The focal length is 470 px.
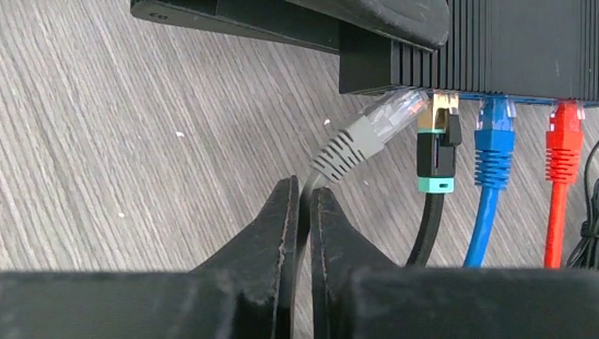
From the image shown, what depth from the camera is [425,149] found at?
0.528 ft

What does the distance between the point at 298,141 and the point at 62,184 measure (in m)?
0.111

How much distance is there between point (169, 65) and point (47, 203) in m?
0.085

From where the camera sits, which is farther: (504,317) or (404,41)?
(404,41)

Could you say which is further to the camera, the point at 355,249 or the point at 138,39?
the point at 138,39

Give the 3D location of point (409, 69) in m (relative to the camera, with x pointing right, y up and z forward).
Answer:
(0.032, 0.029, 0.136)

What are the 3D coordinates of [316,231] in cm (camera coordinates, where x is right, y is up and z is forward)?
(0.4, -1.3, 10.3)

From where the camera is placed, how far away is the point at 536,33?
162mm

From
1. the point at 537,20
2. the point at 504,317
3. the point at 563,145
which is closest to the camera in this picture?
the point at 504,317

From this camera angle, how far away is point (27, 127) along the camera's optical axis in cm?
22.0

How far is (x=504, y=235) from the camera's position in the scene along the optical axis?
247 mm

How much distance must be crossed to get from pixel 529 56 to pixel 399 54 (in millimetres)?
58

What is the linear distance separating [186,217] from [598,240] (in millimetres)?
211

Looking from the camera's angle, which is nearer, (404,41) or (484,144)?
(404,41)

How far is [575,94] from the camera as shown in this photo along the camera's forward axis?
0.172 meters

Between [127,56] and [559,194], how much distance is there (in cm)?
20.8

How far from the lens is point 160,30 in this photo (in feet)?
0.771

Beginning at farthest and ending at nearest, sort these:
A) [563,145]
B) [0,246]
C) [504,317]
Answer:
[0,246] > [563,145] > [504,317]

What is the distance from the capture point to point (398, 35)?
4.99 inches

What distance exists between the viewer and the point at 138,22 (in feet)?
0.768

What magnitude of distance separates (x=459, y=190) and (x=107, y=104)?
182mm

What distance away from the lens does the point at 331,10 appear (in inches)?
4.53

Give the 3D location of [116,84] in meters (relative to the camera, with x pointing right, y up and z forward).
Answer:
(-0.088, 0.041, 0.228)
